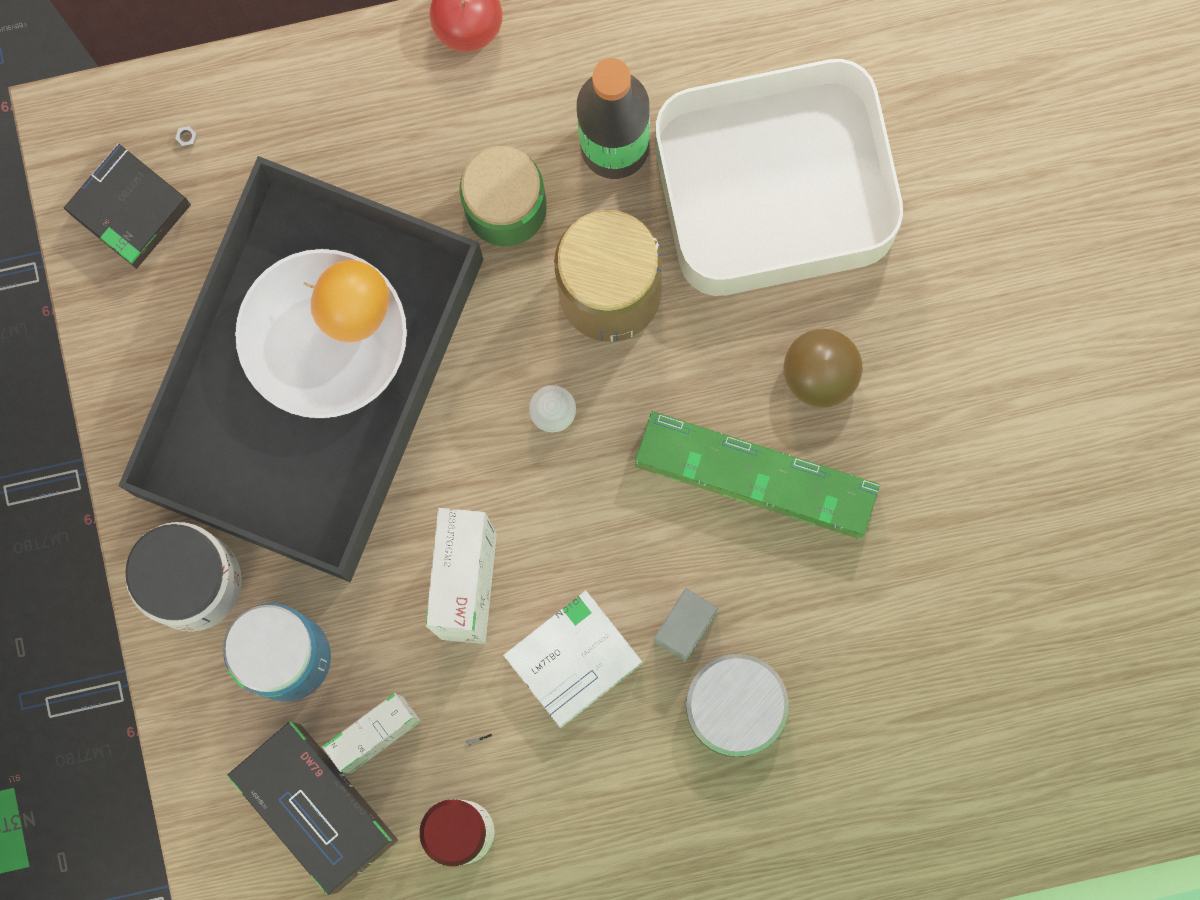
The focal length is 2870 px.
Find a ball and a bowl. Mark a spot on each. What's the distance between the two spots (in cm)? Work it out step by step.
Ball: pixel (822, 368), depth ≈ 238.9 cm
Bowl: pixel (306, 353), depth ≈ 245.8 cm
Offset in the image plane ≈ 43.6 cm
Depth offset = 245.8 - 238.9 = 6.9 cm
Total distance = √(offset in the image plane² + depth offset²) = √(43.6² + 6.9²) = 44.1 cm
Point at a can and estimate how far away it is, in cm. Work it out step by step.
Pixel: (737, 705)
Opposite edges: (686, 705), (788, 705)
Size in the image = 788 - 686 = 102 px
Actual size ≈ 8.5 cm
Depth = focal length · actual size / size in the image = 2870 · 8.5 / 102 = 239.2 cm
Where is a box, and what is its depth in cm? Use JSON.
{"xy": [461, 576], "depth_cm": 226.0}
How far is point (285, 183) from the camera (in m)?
2.462
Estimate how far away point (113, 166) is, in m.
2.458
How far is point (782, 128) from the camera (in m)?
2.480
